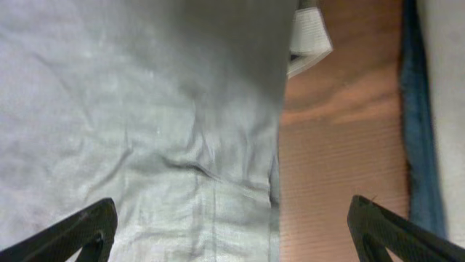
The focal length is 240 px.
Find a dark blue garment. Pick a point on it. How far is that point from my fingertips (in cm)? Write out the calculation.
Where the fingertips would meet: pixel (229, 216), depth ≈ 9.5 cm
Dark blue garment: pixel (426, 213), depth ≈ 18.3 cm
Forward = object depth - fingertip depth = 18.3 - 9.5 = 8.8 cm
Right of the fingertips ≈ 15.4 cm
Down from the fingertips ≈ 3.0 cm
Distance = √(forward² + right² + down²) = √(8.8² + 15.4² + 3.0²) = 18.0 cm
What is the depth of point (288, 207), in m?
0.196
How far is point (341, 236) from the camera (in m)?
0.202
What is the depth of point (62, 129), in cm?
18.1
